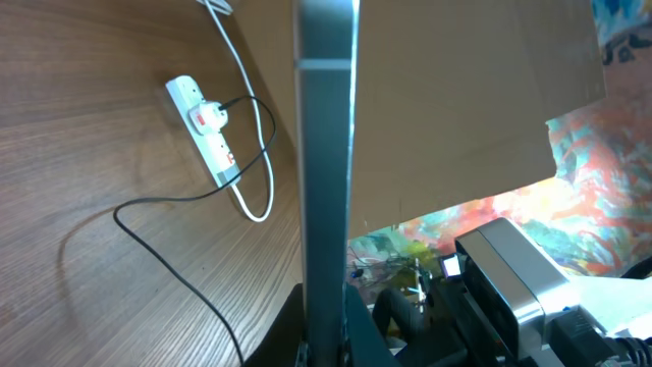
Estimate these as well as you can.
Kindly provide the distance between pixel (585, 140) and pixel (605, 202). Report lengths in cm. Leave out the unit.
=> 47.1
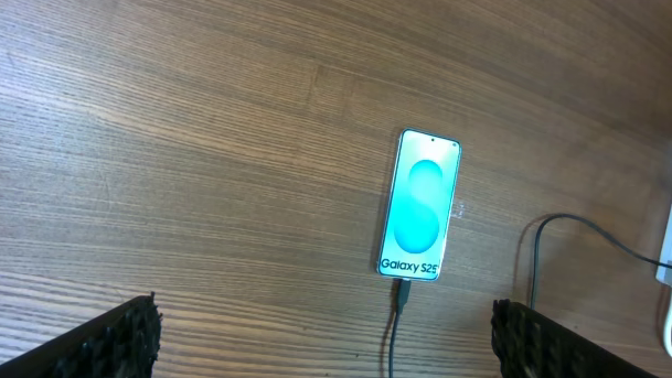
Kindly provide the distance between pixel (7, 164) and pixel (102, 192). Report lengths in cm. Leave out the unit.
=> 6.4
